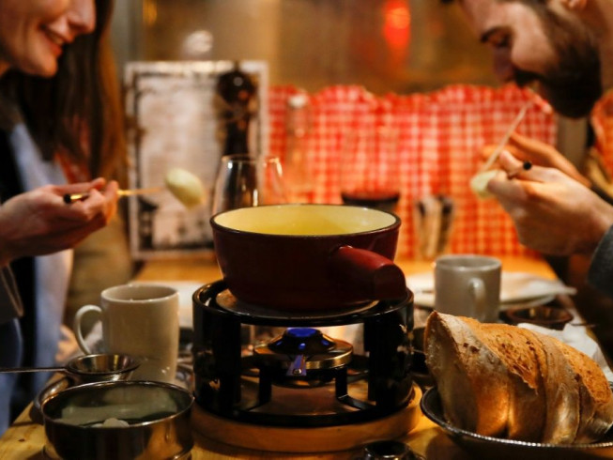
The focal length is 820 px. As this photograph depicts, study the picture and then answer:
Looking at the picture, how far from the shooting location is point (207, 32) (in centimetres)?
254

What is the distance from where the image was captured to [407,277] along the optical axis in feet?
6.07

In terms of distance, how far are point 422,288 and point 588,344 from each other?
0.52m

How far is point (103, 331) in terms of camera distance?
3.76 feet

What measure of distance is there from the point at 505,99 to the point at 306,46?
2.06 feet

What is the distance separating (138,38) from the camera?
2528 millimetres

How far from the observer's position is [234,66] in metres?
2.25

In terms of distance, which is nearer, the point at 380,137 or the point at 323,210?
the point at 323,210

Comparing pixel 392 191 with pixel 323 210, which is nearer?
pixel 323 210

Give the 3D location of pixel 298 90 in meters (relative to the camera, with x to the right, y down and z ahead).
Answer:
(-0.02, -0.41, 2.40)

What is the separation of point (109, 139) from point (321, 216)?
3.67 ft

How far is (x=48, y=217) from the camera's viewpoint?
1.40 metres

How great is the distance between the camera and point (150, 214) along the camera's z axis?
2.24m

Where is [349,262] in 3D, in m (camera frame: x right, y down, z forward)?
(0.05, 0.03, 0.88)

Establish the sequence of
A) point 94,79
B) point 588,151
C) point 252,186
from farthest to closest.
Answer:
point 588,151 > point 94,79 > point 252,186

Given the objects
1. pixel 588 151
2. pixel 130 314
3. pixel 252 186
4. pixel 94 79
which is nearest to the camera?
pixel 130 314

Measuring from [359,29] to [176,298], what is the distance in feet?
5.20

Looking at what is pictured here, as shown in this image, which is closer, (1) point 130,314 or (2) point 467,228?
(1) point 130,314

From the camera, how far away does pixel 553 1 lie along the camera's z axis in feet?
6.15

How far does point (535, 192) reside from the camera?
147 centimetres

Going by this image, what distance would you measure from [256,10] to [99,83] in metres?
0.65

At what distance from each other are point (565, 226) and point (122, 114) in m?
1.23

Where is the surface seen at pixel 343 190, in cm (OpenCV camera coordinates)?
(10, -11, 223)
